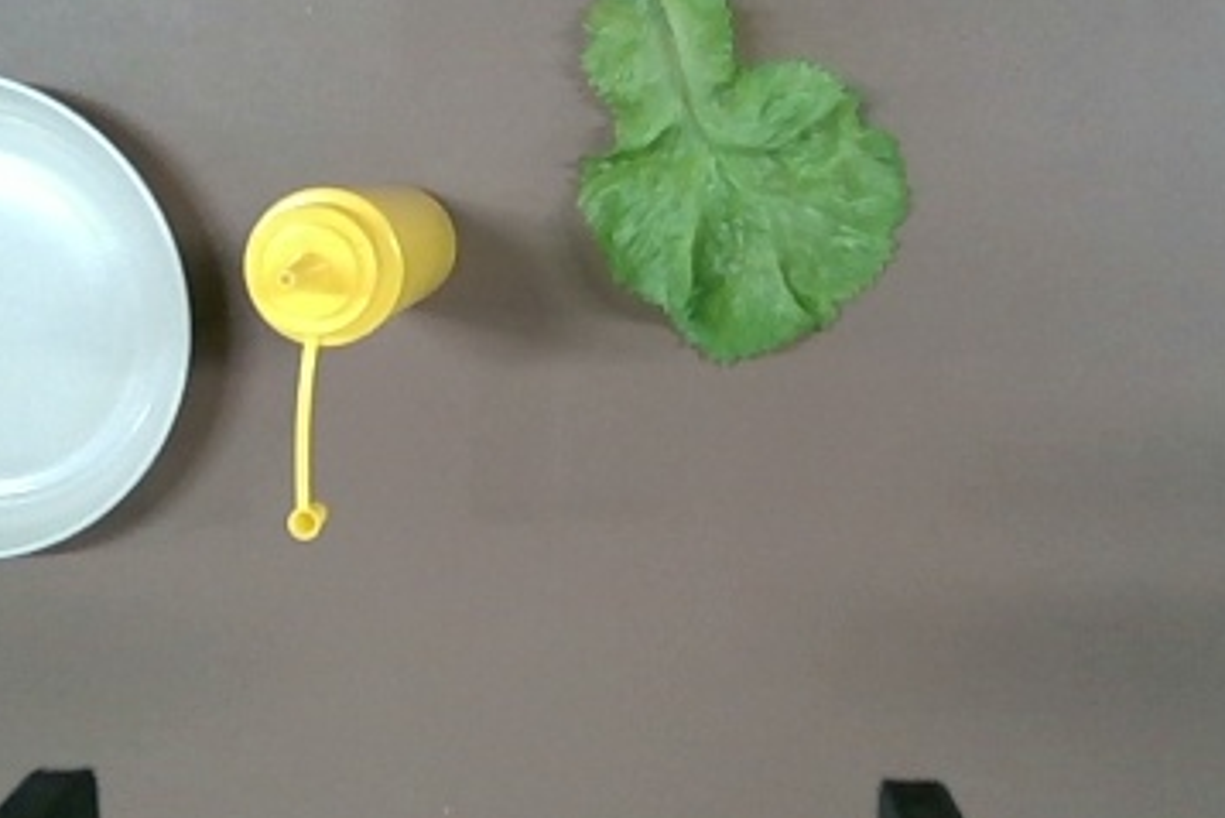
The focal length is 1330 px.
Can you measure the leaf located at (x=740, y=203) to the yellow bottle located at (x=340, y=261)? Use cm. A rough figure will do. Answer in JSON.
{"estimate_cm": 19}
Quick one: is the leaf located at (x=740, y=203) under 10 cm wide? Answer in JSON.
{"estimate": false}
From where the camera stands, is the leaf located at (x=740, y=203) or the yellow bottle located at (x=340, y=261) closer? Answer in JSON.
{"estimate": "yellow bottle"}
